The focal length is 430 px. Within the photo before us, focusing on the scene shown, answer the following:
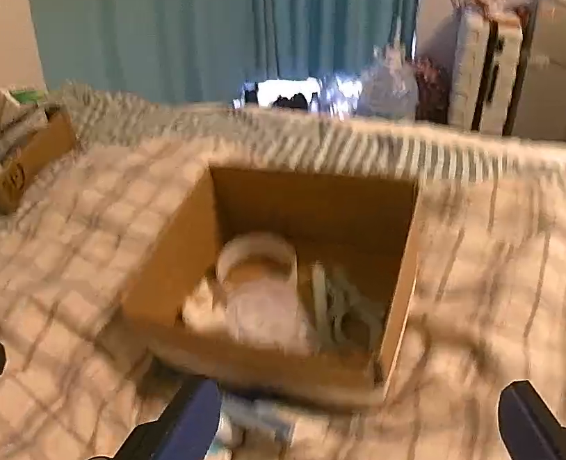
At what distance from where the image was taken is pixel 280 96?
90.33 inches

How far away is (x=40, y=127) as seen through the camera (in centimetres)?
66.8

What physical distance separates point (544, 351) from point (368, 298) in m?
0.180

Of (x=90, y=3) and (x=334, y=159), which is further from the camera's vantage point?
(x=90, y=3)

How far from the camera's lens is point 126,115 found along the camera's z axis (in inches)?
31.05

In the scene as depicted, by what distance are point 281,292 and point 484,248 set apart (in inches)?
9.29

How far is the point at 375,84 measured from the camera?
172.3 centimetres

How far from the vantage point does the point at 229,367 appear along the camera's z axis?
328mm

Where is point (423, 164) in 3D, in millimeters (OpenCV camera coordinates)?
(192, -93, 570)

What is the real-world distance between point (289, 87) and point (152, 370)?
7.457ft

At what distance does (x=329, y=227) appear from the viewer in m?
0.450

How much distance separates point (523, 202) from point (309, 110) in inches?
66.00

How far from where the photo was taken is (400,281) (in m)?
0.304

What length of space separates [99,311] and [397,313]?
0.279 meters

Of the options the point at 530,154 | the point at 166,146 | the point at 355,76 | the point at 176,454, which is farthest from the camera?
the point at 355,76

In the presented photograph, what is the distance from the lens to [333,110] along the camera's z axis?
6.857ft

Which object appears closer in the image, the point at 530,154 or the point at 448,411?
the point at 448,411

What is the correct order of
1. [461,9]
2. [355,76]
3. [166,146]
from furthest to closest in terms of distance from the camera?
[355,76] → [461,9] → [166,146]

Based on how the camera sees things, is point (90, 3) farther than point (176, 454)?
Yes

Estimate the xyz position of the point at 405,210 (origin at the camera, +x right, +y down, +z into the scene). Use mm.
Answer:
(117, -19, 399)

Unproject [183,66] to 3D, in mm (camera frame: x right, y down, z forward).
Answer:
(-451, -704, 1737)

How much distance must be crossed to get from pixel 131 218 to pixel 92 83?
968 millimetres

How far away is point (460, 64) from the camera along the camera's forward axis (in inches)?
69.35
